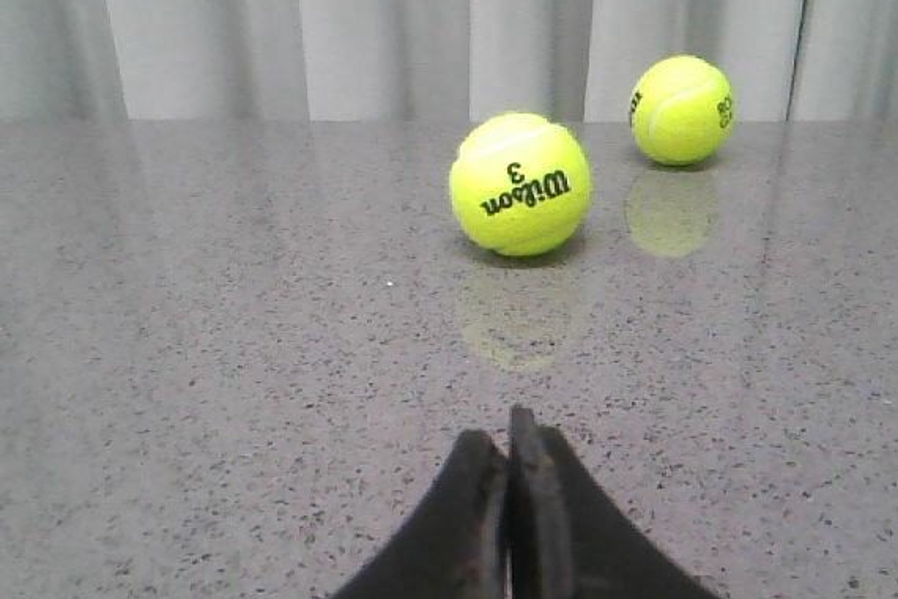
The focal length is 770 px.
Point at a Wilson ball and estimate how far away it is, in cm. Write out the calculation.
Location: (522, 182)
Edges: (520, 112), (520, 256)
Size in pixels = 256 - 112 = 144 px
True size ≈ 6.9 cm
Distance = focal length · true size / size in pixels = 770 · 6.9 / 144 = 36.9 cm
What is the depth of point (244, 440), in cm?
25.8
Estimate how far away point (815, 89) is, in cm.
62.5
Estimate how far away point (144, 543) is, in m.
0.217
